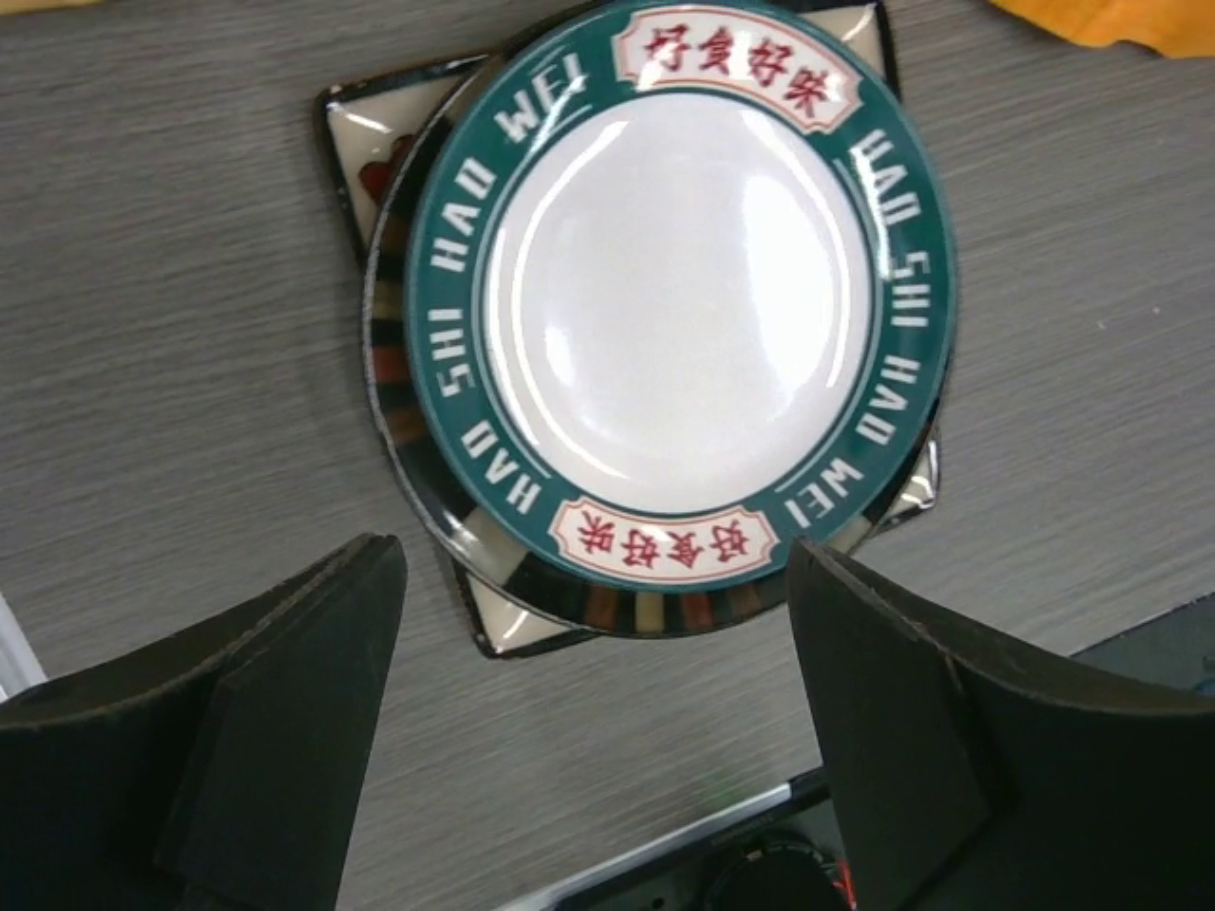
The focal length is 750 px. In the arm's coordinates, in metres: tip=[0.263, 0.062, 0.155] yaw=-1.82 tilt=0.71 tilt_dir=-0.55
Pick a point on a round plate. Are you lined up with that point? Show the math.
Round plate: pixel (680, 264)
Going straight down, the gripper lands at: (514, 450)
Gap right in the image ≈ 0.064 m
Gap up in the image ≈ 0.063 m
Image right, in the arm's axes = (cos(yaw), sin(yaw)) = (cos(-1.82), sin(-1.82)) = (-0.247, -0.969)
Image up, in the arm's axes = (-sin(yaw), cos(yaw)) = (0.969, -0.247)
Move = gap right × image right + gap up × image up = 0.064 × (-0.247, -0.969) + 0.063 × (0.969, -0.247) = (0.045, -0.078) m
New position = tip + move = (0.263, 0.062) + (0.045, -0.078) = (0.308, -0.016) m
Distance to move = √(0.045² + (-0.078)²) = 0.090 m
Lined up (within 0.02 m)? 0.090 ≥ 0.02, so no
